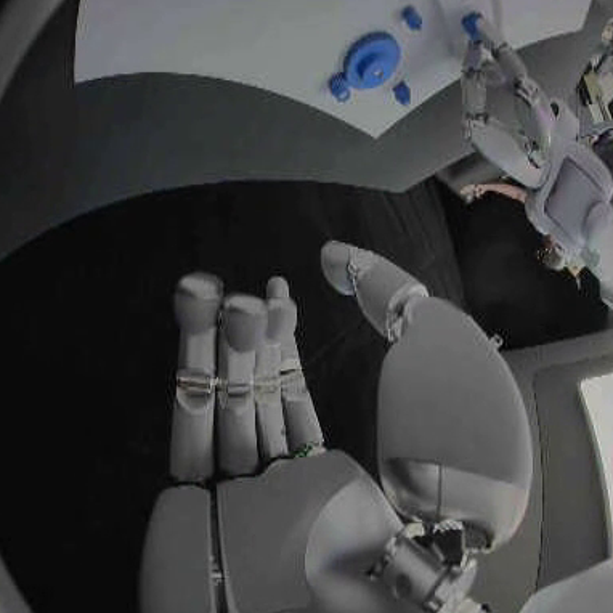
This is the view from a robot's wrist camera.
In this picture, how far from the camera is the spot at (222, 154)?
Estimated at 23.9 cm.
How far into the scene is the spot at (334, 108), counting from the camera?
Somewhere near 23.4 cm.
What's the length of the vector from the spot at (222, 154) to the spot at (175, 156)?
Roughly 6.0 cm in a straight line.
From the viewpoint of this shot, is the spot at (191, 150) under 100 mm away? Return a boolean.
False
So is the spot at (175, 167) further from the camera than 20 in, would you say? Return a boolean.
False
